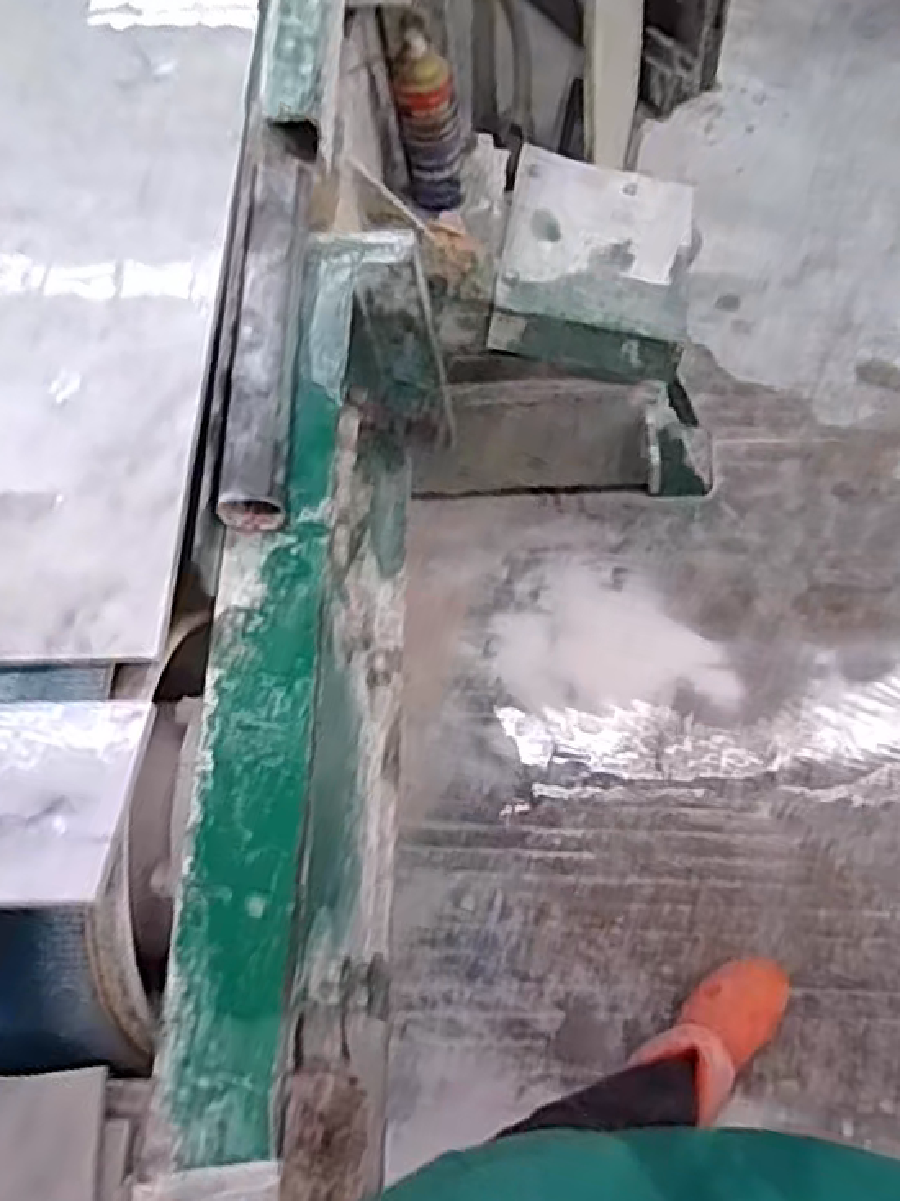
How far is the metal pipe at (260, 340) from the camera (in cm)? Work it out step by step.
Edge pixels: (279, 151), (248, 532)
True span ≈ 23.6 cm
Apparent span = √((279 − 248)² + (532 − 151)²) = 382 px
Focal length ≈ 950 px
Depth = focal length × true span / apparent span = 950 × 23.6 / 382 = 58.7 cm
